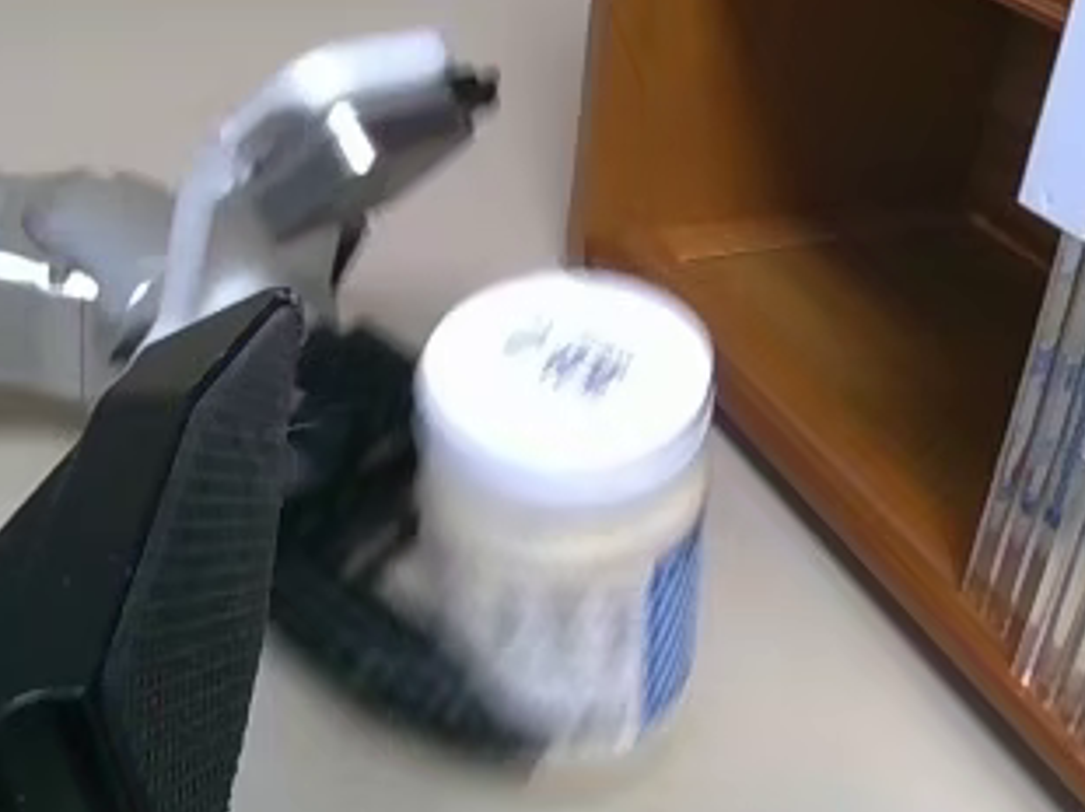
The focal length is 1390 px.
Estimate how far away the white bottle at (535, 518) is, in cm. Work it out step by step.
Actual size ≈ 5.7 cm
Opposite edges: (421, 518), (701, 518)
Size in pixels = 701 - 421 = 280 px
Depth = focal length × actual size / size in pixels = 1390 × 5.7 / 280 = 28.3 cm
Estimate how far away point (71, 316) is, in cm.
33.5
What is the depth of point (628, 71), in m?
0.429
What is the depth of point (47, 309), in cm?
33.4
